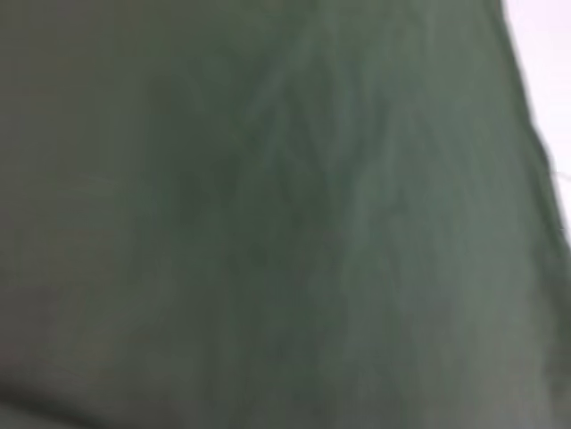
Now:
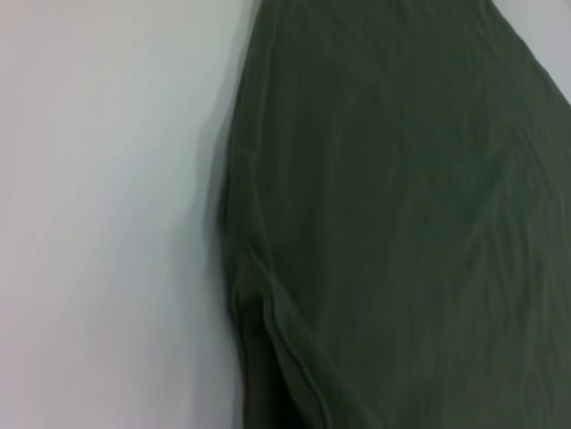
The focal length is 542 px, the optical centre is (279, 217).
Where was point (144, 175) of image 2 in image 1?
out of view
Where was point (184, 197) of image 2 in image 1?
out of view
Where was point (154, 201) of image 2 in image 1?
out of view
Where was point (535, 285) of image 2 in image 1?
[369, 137]
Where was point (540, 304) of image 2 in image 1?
[377, 158]
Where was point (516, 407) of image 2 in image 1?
[332, 294]
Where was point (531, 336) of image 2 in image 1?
[360, 201]
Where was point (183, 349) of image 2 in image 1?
out of view
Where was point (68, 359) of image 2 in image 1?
out of view
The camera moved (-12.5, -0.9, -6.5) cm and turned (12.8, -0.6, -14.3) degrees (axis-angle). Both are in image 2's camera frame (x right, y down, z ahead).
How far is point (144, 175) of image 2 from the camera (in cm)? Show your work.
Match in image 1: out of view, so can't triangulate
Depth ~ 18.7 cm
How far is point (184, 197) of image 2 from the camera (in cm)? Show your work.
Match in image 1: out of view, so can't triangulate
Depth ~ 19.5 cm
